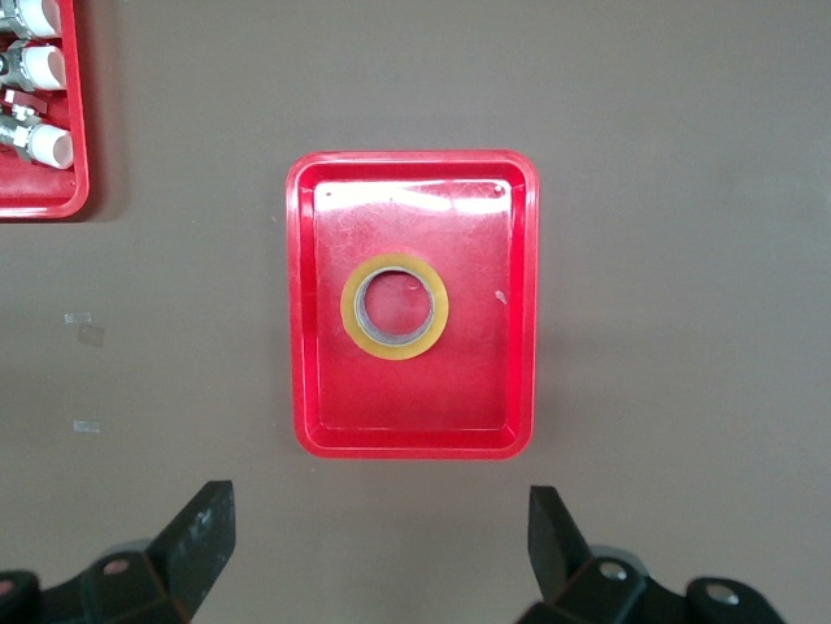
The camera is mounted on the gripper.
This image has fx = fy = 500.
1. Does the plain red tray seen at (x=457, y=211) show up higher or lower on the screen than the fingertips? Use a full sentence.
In the picture, the plain red tray seen at (x=457, y=211) appears higher than the fingertips.
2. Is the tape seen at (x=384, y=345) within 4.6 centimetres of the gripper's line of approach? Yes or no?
yes
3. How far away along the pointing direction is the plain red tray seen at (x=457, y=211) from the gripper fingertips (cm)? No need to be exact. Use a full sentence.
The plain red tray seen at (x=457, y=211) lies ahead of the gripper tips, along the gripper axis, by 41 centimetres.
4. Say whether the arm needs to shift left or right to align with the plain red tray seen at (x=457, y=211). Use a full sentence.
To line up with the plain red tray seen at (x=457, y=211), the gripper must shift right.
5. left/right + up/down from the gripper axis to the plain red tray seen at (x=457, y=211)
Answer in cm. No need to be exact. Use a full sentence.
The in-plane displacement from the gripper axis to the plain red tray seen at (x=457, y=211) amounts to 6 centimetres to the right and 13 centimetres up.
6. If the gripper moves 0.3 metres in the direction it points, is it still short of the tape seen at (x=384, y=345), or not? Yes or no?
yes
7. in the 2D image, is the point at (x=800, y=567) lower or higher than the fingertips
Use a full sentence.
In the 2D image, the point at (x=800, y=567) appears lower than the fingertips.
